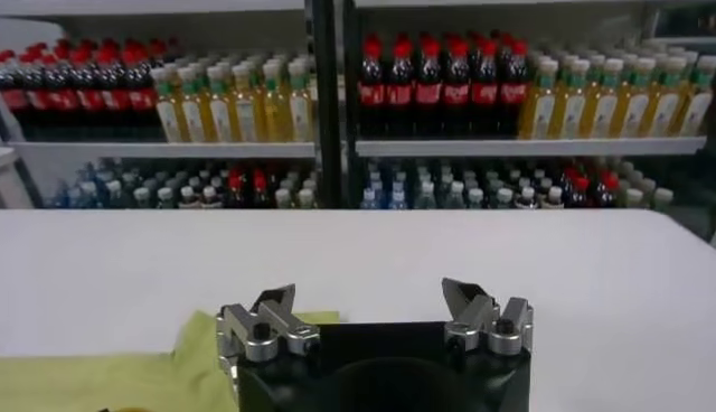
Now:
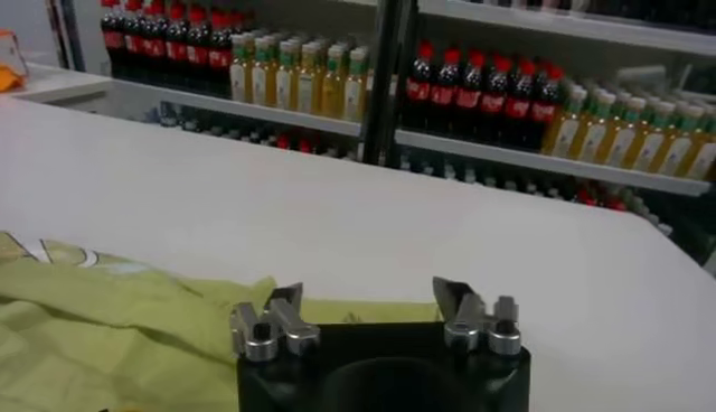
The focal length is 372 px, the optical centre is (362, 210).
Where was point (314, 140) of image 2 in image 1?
[271, 168]
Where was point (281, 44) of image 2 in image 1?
[208, 70]
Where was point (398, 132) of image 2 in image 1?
[359, 144]
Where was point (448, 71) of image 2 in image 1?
[401, 66]
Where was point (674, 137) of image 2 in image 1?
[659, 94]
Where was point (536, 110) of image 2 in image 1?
[506, 92]
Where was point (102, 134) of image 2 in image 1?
out of view
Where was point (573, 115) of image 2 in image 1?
[547, 91]
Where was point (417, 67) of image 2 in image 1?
[367, 69]
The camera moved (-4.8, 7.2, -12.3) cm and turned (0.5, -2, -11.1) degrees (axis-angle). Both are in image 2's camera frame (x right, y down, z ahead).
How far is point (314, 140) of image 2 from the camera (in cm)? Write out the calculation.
Same point in image 1: (271, 168)
Lens distortion: small
Corrected for the turn = (271, 168) rotated by (-0.5, 2, 11.1) degrees = (294, 156)
Parallax in x = 294 - 314 = -20 px
Pixels from centre = 294 - 362 = -68 px
Depth = (focal length * move right - pixels from centre * move ahead) / parallax = (372 * (-4.8) - (-68) * (-12.3)) / (-20) = (-1785.6 - 836.4) / (-20) = -2622 / (-20) = 131.1 cm
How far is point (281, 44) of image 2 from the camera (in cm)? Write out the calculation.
Same point in image 1: (208, 70)
Lens distortion: small
Corrected for the turn = (208, 70) rotated by (-0.5, 2, 11.1) degrees = (252, 50)
Parallax in x = 252 - 281 = -29 px
Pixels from centre = 252 - 362 = -110 px
Depth = (focal length * move right - pixels from centre * move ahead) / parallax = (372 * (-4.8) - (-110) * (-12.3)) / (-29) = (-1785.6 - 1353) / (-29) = -3138.6 / (-29) = 108.2 cm
